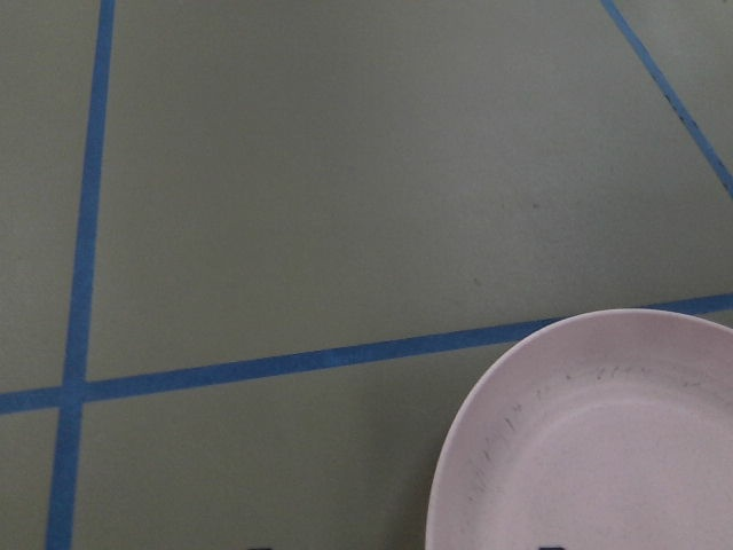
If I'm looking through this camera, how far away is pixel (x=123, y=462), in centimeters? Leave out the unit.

23.2

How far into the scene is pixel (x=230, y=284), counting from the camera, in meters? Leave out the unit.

0.280

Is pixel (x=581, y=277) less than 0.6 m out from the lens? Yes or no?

yes

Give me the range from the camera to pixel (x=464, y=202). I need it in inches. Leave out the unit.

12.8

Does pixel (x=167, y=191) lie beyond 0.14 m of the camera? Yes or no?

yes

